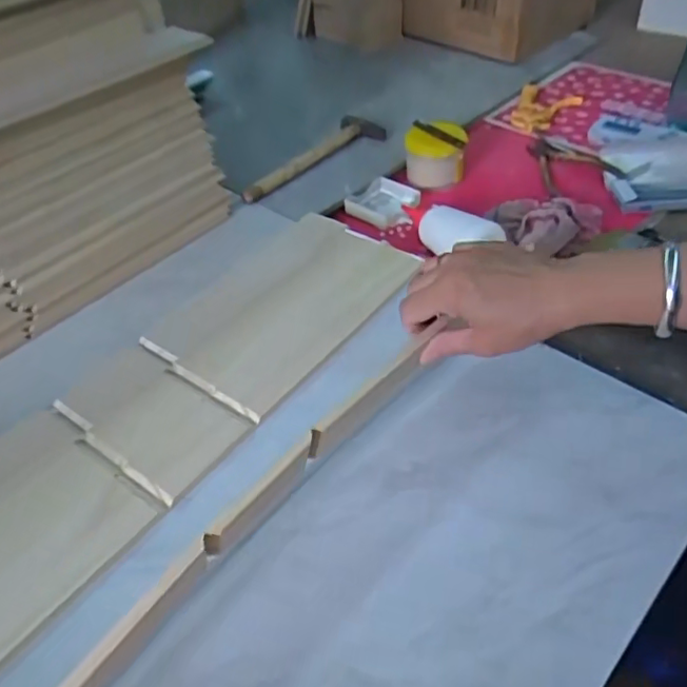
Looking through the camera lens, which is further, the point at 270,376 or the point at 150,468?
the point at 270,376

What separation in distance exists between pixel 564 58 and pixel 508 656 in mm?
1038

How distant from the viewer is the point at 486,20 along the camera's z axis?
1070 mm

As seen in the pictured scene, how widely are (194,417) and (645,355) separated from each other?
419 mm

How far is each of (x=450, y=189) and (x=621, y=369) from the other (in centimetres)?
36.8

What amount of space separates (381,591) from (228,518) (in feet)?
0.40

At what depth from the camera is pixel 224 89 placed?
1.02 metres

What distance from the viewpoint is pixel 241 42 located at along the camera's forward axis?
43.20 inches

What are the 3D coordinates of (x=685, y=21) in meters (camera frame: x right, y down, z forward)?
(0.633, -0.596, 1.157)

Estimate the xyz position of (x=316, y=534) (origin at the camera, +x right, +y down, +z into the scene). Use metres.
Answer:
(-0.020, 0.141, 0.460)

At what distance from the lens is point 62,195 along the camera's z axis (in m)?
0.61

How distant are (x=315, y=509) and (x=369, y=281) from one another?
0.29 meters

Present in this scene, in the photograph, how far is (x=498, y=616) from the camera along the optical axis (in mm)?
413

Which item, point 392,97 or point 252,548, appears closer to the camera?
point 252,548

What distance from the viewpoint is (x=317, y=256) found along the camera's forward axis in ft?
2.34

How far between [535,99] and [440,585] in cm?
86.0

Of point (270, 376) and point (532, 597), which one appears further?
point (270, 376)

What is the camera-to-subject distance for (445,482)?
1.621 ft

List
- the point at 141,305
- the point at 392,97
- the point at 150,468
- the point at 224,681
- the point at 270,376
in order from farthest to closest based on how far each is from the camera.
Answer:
the point at 392,97 > the point at 141,305 > the point at 270,376 > the point at 150,468 > the point at 224,681

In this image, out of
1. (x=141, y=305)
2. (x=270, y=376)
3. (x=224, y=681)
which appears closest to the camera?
(x=224, y=681)

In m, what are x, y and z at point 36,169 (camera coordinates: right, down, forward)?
(-0.280, -0.159, 0.570)

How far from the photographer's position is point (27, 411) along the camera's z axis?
563 mm

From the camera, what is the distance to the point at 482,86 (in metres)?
1.04
